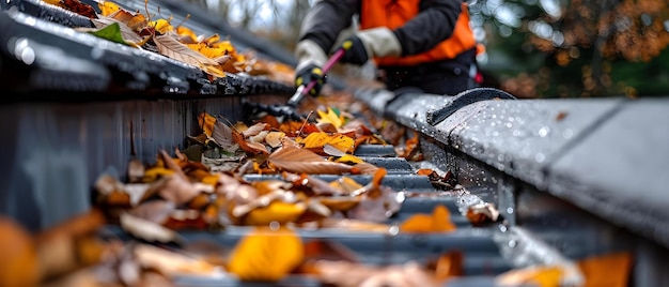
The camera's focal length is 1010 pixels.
the tool handle at pixel (313, 82) range from camera:
2.7 meters
the surface at (273, 215) range from camera:
1.3 meters
the work glove at pixel (370, 45) range from camera:
2.8 meters
the surface at (30, 195) range from camera:
1.2 meters
the surface at (606, 161) range from camera:
1.2 meters
the surface at (417, 41) range from camera:
2.9 meters
the tool handle at pixel (313, 82) / the work glove at pixel (370, 45) distance:
0.2 meters
